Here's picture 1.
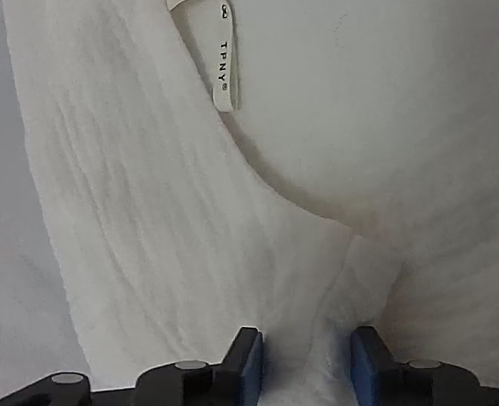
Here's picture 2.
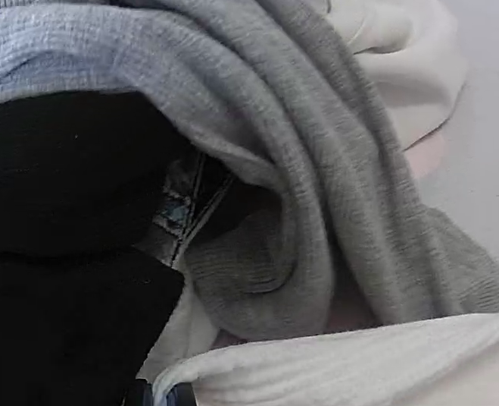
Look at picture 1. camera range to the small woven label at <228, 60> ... 173mm
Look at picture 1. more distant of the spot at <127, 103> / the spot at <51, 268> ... The spot at <51, 268>
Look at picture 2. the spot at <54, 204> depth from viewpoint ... 133mm
